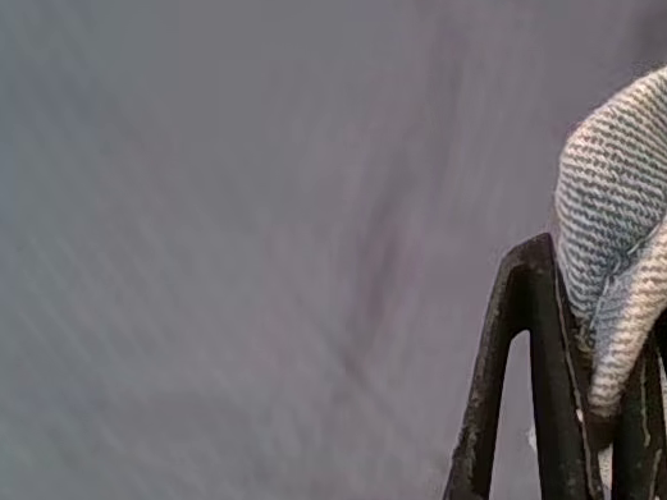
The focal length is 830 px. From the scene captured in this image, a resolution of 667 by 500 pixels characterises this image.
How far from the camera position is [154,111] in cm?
23.1

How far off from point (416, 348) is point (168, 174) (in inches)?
3.13

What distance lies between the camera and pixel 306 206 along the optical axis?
21.8 cm

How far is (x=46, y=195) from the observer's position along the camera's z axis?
0.241m

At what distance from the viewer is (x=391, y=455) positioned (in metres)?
0.210

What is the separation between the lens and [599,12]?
0.643 feet

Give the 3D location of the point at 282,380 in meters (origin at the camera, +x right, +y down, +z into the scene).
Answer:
(-0.012, 0.034, 0.220)

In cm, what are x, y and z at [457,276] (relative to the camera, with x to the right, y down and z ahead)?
(3.1, 0.7, 20.5)

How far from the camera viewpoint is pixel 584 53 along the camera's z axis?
0.646 ft

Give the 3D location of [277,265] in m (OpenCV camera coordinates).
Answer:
(-0.013, 0.004, 0.220)

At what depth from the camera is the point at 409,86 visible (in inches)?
8.27

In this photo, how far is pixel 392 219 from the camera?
0.211 metres

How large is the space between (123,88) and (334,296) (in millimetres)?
78

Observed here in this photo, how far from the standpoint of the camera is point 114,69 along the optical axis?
234 mm

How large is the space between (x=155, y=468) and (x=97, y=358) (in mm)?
33

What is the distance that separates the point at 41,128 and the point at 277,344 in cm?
8.7

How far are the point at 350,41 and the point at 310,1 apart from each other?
15 millimetres

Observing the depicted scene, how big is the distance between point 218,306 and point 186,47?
6.8 centimetres
